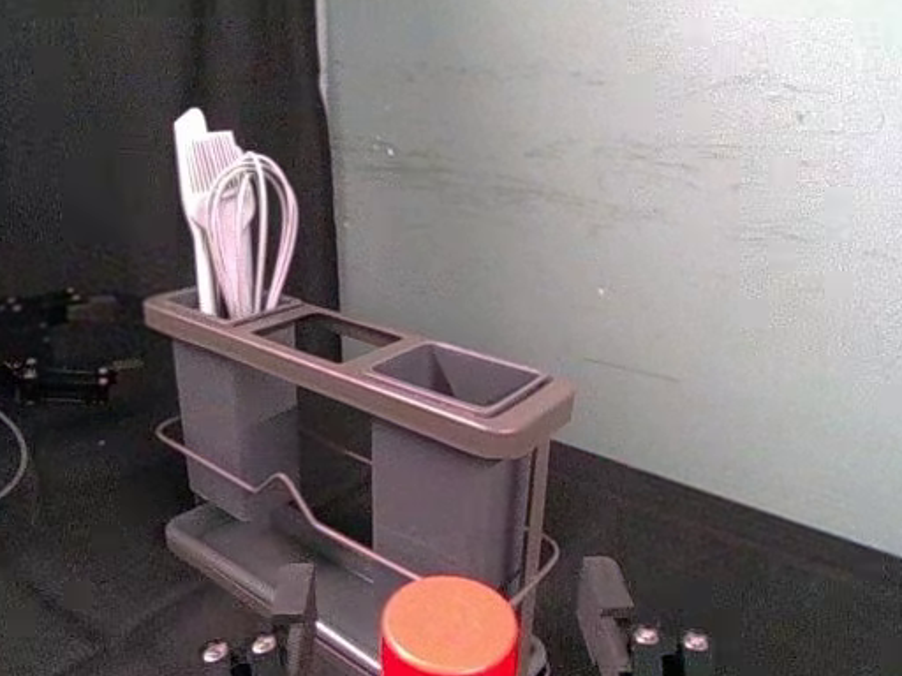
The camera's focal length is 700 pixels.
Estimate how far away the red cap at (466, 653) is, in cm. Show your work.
Actual size ≈ 3.0 cm
Edges: (381, 653), (517, 653)
Apparent size = 517 − 381 = 136 px
Distance = focal length × actual size / apparent size = 700 × 3.0 / 136 = 15.4 cm
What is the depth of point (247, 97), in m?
0.946
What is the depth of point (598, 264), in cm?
82.0
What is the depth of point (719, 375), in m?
0.768
